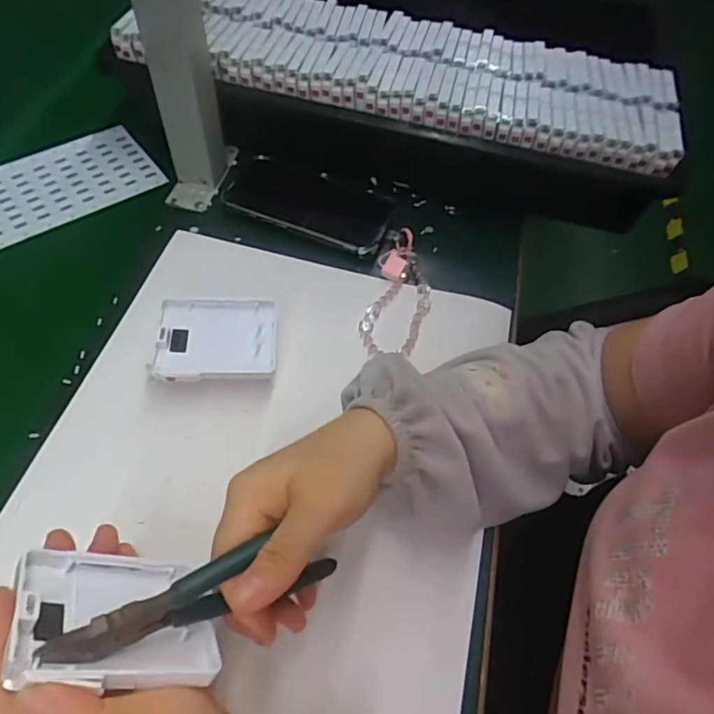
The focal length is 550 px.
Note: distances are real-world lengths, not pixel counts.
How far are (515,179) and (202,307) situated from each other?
11.90 inches

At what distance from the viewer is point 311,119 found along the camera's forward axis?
0.504 m

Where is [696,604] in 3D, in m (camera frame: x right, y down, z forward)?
(0.144, 0.105, 0.235)

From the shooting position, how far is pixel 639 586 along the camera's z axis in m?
0.261

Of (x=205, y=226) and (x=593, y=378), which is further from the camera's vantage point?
(x=205, y=226)

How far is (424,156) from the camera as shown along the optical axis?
1.668 ft

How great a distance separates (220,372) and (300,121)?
25.7cm

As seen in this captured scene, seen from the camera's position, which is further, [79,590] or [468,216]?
[468,216]

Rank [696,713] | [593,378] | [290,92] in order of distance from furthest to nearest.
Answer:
[290,92], [593,378], [696,713]

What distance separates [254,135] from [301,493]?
0.378 m

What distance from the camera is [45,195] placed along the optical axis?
0.539m

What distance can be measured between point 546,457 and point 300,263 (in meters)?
0.267

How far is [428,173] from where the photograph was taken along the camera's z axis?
52.5cm

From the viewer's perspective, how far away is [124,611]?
238 millimetres

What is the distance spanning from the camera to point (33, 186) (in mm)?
546

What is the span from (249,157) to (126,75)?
0.462 feet

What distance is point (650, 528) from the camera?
0.889ft

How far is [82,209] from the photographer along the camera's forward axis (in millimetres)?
533

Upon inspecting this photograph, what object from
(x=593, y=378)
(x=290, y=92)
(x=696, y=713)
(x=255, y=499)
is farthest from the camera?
(x=290, y=92)

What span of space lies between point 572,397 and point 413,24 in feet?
1.318

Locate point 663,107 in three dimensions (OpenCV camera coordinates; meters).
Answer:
(0.281, -0.228, 0.508)

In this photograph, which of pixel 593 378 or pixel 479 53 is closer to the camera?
pixel 593 378

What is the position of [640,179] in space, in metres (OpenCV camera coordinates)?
(0.250, -0.156, 0.488)
